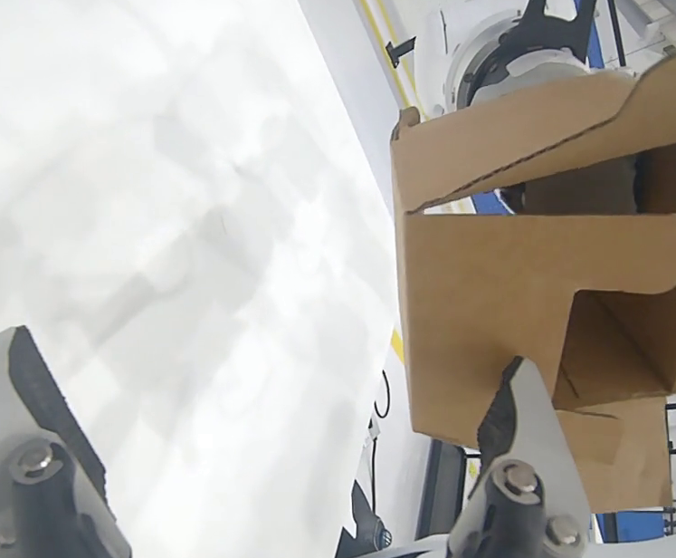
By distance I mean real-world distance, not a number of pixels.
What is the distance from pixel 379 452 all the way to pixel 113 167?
1638 mm

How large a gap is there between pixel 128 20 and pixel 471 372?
339mm

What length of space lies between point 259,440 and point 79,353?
0.167 m

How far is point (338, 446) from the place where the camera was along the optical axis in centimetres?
44.1

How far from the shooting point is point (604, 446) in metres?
0.142

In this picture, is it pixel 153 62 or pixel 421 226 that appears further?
pixel 153 62

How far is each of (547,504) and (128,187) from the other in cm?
28.7

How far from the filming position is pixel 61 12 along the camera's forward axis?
0.266 m

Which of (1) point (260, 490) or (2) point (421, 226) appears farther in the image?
(1) point (260, 490)

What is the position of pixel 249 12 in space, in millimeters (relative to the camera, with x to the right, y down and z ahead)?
(-90, -269, 461)

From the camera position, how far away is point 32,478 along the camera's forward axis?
2.55 inches

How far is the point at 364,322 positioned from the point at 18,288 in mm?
408

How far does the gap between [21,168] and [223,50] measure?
248 mm

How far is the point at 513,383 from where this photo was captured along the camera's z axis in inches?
4.48

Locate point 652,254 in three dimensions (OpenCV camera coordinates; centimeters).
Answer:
(7.3, -0.6, 10.8)

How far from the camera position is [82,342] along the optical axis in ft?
0.743

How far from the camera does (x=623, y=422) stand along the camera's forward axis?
0.141 metres

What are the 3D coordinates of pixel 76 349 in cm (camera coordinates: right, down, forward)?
(-14.5, 3.8, 22.3)

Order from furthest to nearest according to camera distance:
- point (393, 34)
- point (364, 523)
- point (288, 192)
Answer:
point (393, 34), point (364, 523), point (288, 192)

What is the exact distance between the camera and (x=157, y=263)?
289 mm

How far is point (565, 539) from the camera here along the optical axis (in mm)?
75

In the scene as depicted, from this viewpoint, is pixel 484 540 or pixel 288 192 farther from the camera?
pixel 288 192

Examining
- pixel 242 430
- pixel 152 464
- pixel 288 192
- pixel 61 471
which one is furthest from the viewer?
pixel 288 192
